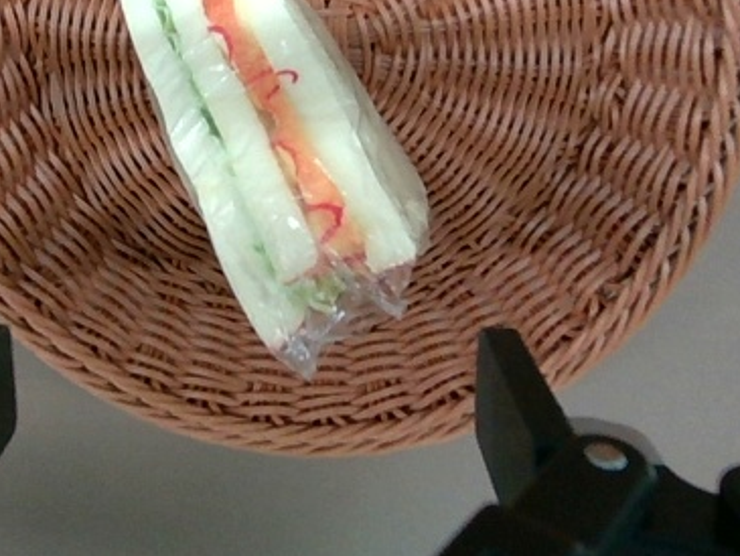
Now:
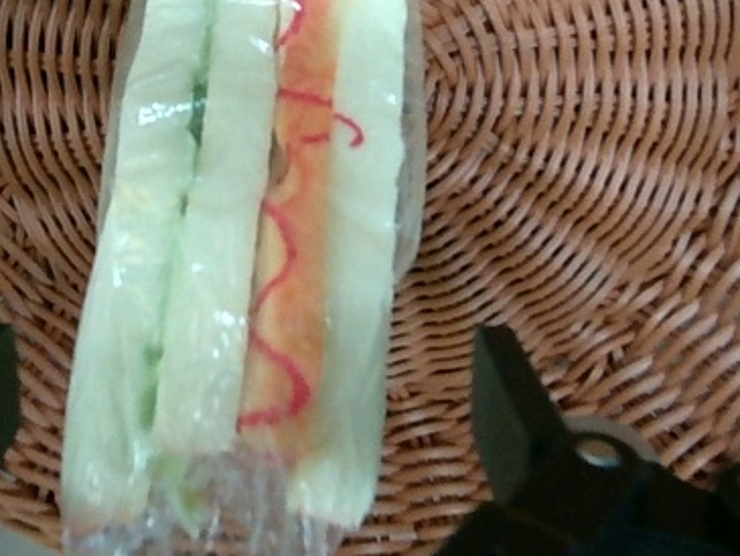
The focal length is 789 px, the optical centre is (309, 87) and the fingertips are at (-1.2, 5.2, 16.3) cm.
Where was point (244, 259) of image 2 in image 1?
[276, 175]
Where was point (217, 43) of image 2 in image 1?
[199, 83]
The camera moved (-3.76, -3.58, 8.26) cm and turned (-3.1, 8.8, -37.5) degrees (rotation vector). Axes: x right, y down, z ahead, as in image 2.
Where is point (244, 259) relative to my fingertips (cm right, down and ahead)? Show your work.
Match in image 1: (276, 175)
Lens distortion: small
Without the rotation = (276, 175) rotated by (3.1, -8.8, 37.5) degrees = (127, 59)
Parallax in y = 59 - 259 = -200 px
Pixels from centre = 59 - 87 = -28 px
Depth = (focal length * move down - pixels from centre * move ahead) / parallax = (789 * (-3.58) - (-28) * 8.26) / (-200) = (-2824.62 - (-231.28)) / (-200) = -2593.34 / (-200) = 13.0 cm
Right of the camera = (x - centre x) * depth / focal length = (244 - 309) * 13.0 / 789 = -1.1 cm
Down from the camera = (y - centre y) * depth / focal length = (259 - 87) * 13.0 / 789 = 2.8 cm
From the fingertips = (right, down, depth) - fingertips = (-1.1, 2.8, 13.0) - (-1.2, 5.2, 16.3) = (0.1, -2.4, -3.3) cm
Between the fingers? no
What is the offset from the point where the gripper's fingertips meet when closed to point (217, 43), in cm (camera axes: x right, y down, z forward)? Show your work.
Match in image 1: (199, 83)
Lens distortion: small
Without the rotation = (199, 83) rotated by (3.1, -8.8, 37.5) degrees = (120, -65)
Parallax in y = -65 - 43 = -108 px
Pixels from centre = -65 - 87 = -152 px
Depth = (focal length * move down - pixels from centre * move ahead) / parallax = (789 * (-3.58) - (-152) * 8.26) / (-108) = (-2824.62 - (-1255.52)) / (-108) = -1569.1 / (-108) = 14.5 cm
Right of the camera = (x - centre x) * depth / focal length = (217 - 309) * 14.5 / 789 = -1.7 cm
Down from the camera = (y - centre y) * depth / focal length = (43 - 87) * 14.5 / 789 = -0.8 cm
From the fingertips = (right, down, depth) - fingertips = (-1.7, -0.8, 14.5) - (-1.2, 5.2, 16.3) = (-0.5, -6.0, -1.8) cm
Between the fingers? no
